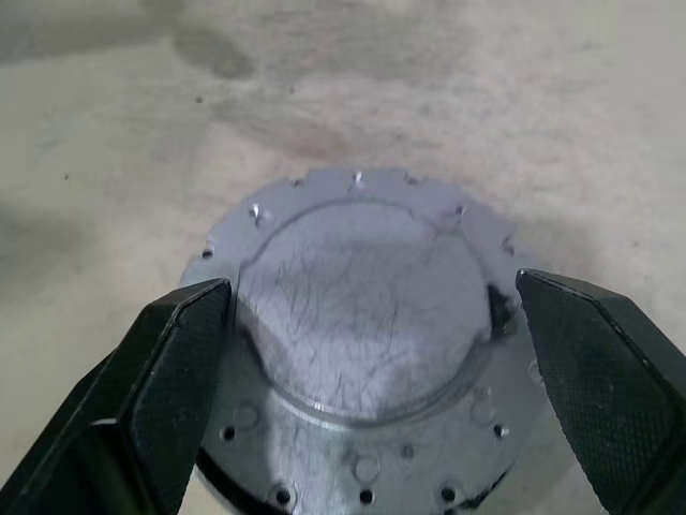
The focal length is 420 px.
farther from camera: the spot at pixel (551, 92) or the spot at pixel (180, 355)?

The spot at pixel (551, 92), it's more distant.

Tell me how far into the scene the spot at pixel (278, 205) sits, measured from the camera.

Maybe 11.4 cm.

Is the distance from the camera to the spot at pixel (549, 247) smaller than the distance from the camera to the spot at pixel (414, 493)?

No.

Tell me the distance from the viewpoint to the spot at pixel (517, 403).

The spot at pixel (517, 403) sits about 8.8 cm away.

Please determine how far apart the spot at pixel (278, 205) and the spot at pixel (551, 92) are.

Around 14.5 cm, point to point.

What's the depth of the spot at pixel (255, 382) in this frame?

The depth is 9.0 cm.

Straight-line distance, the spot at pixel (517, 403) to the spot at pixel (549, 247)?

It's about 7.8 cm.

